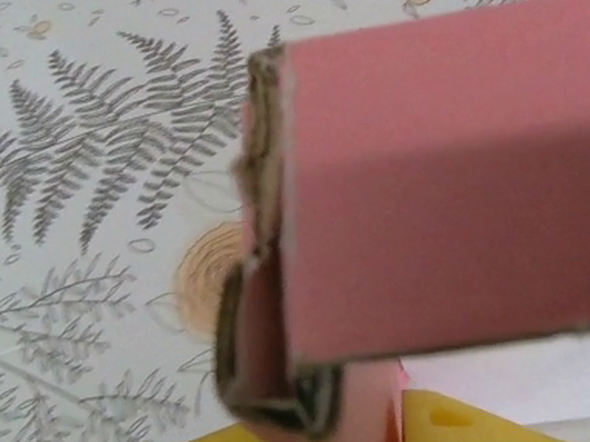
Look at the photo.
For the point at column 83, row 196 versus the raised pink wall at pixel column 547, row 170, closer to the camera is the raised pink wall at pixel column 547, row 170.
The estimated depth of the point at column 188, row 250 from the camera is 8 inches.
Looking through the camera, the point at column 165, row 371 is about 7 inches away.
